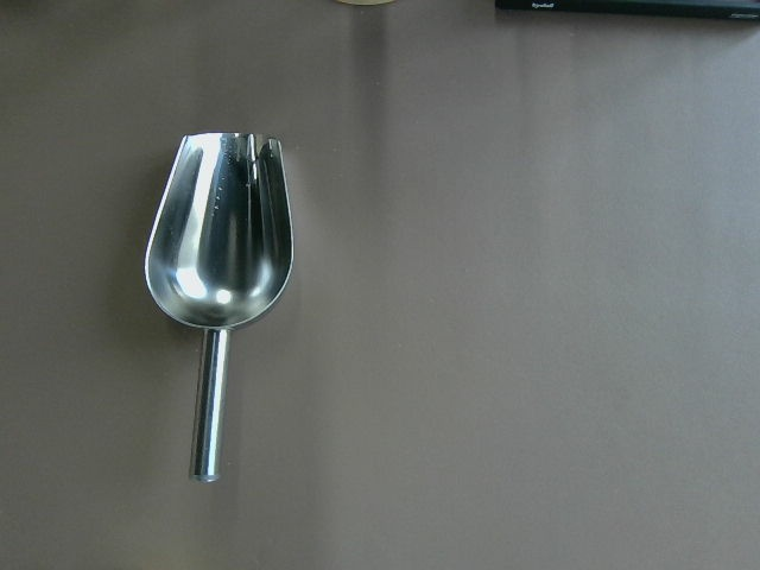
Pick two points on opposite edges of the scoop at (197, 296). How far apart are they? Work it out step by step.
Real size ≈ 7.6 cm
Endpoints: (146, 280), (259, 316)
Size in the image = sqrt((259 - 146)^2 + (316 - 280)^2) = 119 px
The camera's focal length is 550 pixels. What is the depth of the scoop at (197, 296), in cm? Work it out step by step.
Depth = focal length * real size / size in the image = 550 * 7.6 / 119 = 35.1 cm
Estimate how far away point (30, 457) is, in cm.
39.3
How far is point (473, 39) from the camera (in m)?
0.403
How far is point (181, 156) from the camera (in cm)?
38.0
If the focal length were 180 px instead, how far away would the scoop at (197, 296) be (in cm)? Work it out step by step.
Depth = focal length * real size / size in the image = 180 * 7.6 / 119 = 11.5 cm
